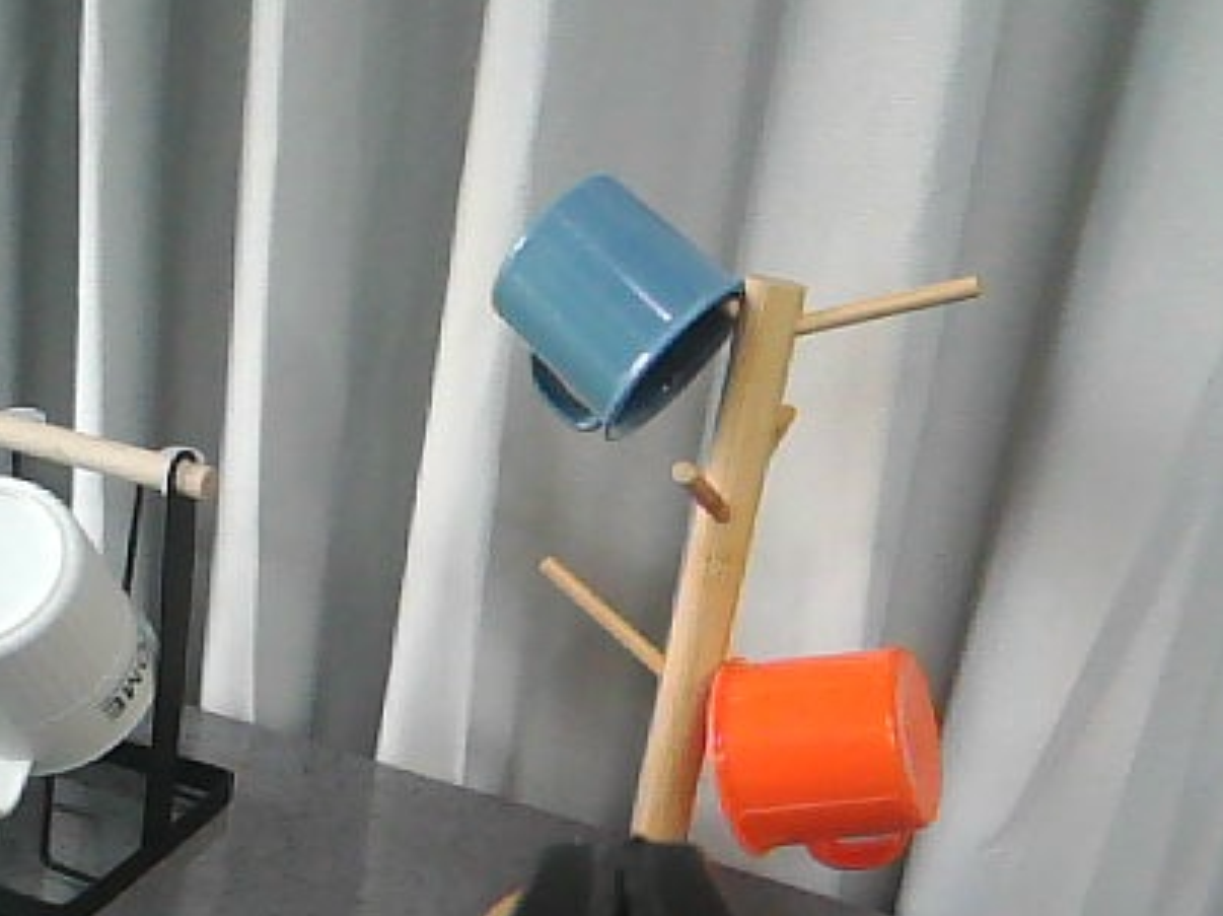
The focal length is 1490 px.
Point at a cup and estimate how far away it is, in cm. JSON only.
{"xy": [613, 299], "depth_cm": 51.8}
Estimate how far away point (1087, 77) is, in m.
0.60
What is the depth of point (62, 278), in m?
0.76
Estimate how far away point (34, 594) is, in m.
0.52
